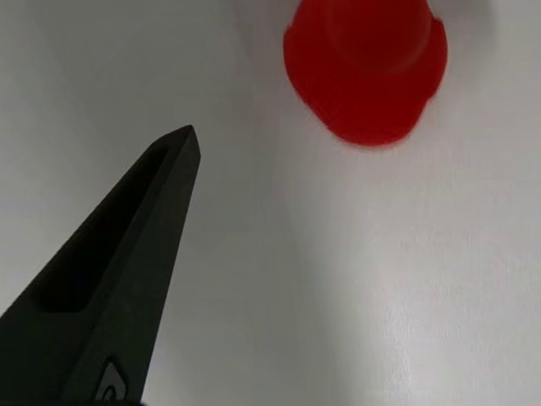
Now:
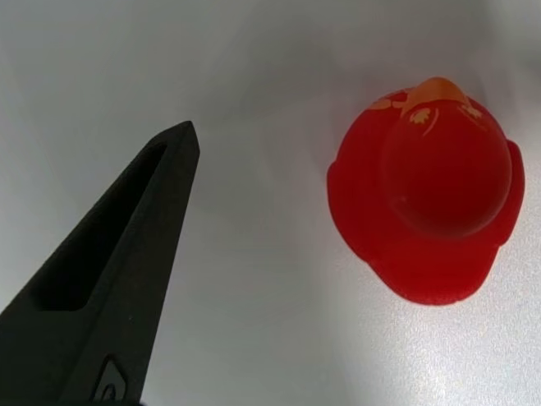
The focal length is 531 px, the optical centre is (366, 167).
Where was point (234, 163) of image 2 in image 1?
[206, 37]
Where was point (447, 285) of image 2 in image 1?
[380, 127]
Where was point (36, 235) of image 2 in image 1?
[31, 91]
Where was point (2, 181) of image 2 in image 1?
[3, 41]
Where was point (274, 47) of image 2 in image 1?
out of view
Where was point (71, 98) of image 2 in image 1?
out of view
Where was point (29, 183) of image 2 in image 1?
[27, 44]
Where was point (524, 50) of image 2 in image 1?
out of view
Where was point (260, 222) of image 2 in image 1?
[227, 90]
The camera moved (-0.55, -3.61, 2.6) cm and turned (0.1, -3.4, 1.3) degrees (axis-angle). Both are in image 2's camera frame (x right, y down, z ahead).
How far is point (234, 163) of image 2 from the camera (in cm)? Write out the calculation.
Same point in image 1: (206, 37)
Lens distortion: small
Without the rotation = (206, 37) rotated by (-0.1, 3.4, -1.3) degrees = (237, 43)
Parallax in y = 43 − 163 = -120 px
Pixels from centre = 43 − 167 = -124 px
Depth = (focal length × move down − pixels from centre × move ahead) ÷ parallax = (531 × (-3.61) − (-124) × 2.6) ÷ (-120) = (-1916.91 − (-322.4)) ÷ (-120) = -1594.51 ÷ (-120) = 13.3 cm
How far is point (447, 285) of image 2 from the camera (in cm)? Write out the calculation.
Same point in image 1: (380, 127)
Lens distortion: small
Without the rotation = (380, 127) rotated by (-0.1, 3.4, -1.3) degrees = (411, 127)
Parallax in y = 127 − 285 = -158 px
Pixels from centre = 127 − 167 = -40 px
Depth = (focal length × move down − pixels from centre × move ahead) ÷ parallax = (531 × (-3.61) − (-40) × 2.6) ÷ (-158) = (-1916.91 − (-104)) ÷ (-158) = -1812.91 ÷ (-158) = 11.5 cm
